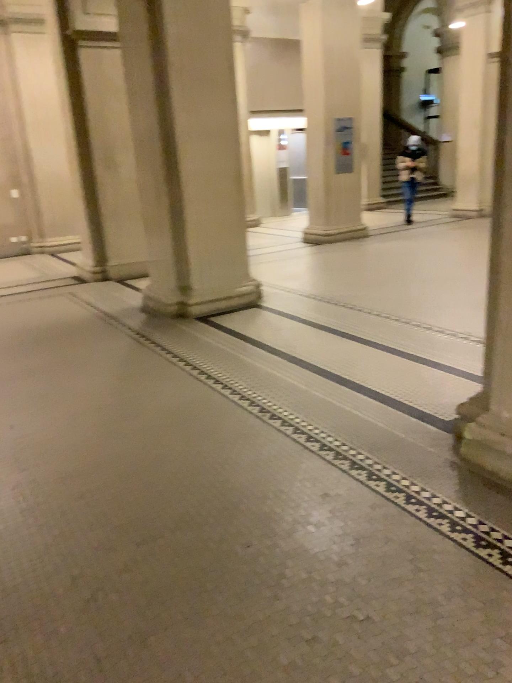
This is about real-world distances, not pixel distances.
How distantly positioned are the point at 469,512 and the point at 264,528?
880 millimetres

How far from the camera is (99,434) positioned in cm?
340

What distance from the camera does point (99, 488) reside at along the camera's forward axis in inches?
111

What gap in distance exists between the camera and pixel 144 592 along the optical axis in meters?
2.11

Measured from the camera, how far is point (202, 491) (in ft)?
9.01

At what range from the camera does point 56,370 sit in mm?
4504

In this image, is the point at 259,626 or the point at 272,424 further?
the point at 272,424

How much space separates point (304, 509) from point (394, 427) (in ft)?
3.11

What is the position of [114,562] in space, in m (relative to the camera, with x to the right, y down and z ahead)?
(-0.56, 0.91, 2.28)

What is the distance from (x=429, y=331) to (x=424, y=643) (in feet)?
10.7

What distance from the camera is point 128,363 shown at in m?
4.59

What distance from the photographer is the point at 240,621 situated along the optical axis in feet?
6.40

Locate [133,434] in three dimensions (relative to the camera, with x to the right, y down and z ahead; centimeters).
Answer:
(-72, 60, 337)

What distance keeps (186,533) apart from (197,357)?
7.52 feet

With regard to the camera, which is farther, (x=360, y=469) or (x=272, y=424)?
(x=272, y=424)

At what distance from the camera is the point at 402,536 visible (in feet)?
7.63

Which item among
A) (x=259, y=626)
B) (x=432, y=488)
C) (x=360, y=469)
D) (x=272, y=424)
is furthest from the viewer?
(x=272, y=424)

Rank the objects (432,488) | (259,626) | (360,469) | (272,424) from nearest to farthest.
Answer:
(259,626), (432,488), (360,469), (272,424)

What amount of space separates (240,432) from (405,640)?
1.65 meters

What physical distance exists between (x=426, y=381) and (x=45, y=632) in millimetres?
2735

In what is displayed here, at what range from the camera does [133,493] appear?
2.76 meters

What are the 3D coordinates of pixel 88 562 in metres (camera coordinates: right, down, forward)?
(-0.67, 0.92, 2.29)
